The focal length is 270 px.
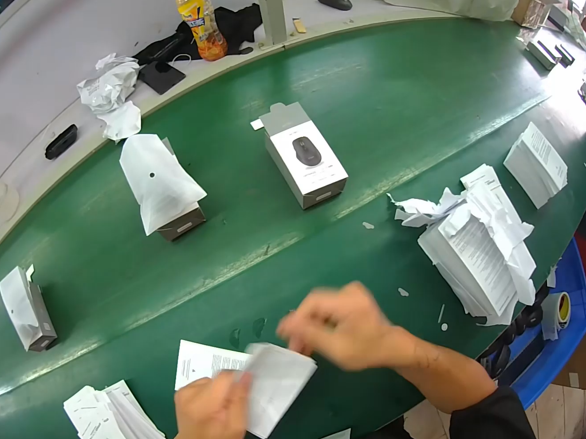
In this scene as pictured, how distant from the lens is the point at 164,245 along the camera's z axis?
392 mm

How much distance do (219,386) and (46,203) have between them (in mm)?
592

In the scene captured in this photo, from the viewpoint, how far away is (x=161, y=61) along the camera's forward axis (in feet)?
1.773

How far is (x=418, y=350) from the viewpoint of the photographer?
23.7 centimetres

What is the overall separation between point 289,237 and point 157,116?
37.2cm

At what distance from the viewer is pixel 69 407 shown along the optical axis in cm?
24.1

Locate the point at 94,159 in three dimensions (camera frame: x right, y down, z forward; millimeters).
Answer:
(-419, -144, 464)

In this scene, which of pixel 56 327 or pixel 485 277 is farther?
pixel 56 327

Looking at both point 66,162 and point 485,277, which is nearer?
point 485,277

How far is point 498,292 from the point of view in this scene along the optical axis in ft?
0.901

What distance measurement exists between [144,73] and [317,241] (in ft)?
1.958

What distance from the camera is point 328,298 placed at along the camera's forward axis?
0.230 m

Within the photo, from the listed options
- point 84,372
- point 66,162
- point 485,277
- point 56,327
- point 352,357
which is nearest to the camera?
point 352,357

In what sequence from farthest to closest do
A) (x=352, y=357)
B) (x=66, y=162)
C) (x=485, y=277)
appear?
(x=66, y=162), (x=485, y=277), (x=352, y=357)

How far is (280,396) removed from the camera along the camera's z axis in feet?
0.728

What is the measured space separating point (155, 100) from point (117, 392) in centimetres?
57.0

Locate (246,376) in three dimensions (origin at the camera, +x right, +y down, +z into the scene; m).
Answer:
(-0.039, 0.140, 0.213)

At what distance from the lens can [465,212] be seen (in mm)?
292

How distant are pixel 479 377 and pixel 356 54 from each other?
638 mm

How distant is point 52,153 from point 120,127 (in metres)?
0.238

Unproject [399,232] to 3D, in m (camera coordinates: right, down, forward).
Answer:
(0.157, 0.016, 0.380)

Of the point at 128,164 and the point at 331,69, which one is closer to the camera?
the point at 128,164

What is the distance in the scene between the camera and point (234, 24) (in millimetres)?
553
